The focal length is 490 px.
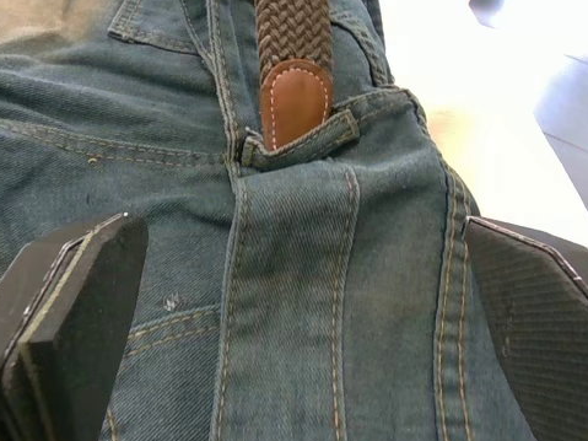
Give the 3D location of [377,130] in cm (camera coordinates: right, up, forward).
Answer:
(3.3, 3.5, 19.2)

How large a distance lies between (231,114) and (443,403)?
0.130 meters

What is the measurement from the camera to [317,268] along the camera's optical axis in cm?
17.0

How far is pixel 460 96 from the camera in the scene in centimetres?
28.9

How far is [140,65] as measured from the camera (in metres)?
0.233

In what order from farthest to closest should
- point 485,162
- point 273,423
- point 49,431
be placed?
point 485,162 > point 273,423 > point 49,431

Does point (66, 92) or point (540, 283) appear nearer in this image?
point (540, 283)

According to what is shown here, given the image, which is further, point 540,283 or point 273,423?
point 273,423

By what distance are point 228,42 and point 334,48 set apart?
1.80 inches

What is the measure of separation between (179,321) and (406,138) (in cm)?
11.0

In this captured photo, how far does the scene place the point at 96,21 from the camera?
24.8cm

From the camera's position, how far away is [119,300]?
8.2cm

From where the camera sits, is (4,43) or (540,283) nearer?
(540,283)

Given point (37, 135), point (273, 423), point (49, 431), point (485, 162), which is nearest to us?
point (49, 431)

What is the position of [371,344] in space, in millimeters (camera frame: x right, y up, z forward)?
(26, -43, 168)

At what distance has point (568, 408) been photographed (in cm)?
7.0

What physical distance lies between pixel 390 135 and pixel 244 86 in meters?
0.063

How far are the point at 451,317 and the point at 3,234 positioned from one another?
0.160 m

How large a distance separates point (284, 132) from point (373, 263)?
5.9 cm

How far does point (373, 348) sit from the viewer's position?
168mm

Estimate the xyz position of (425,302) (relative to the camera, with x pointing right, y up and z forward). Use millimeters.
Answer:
(47, -29, 175)

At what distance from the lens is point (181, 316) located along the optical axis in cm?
16.4

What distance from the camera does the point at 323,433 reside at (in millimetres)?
152
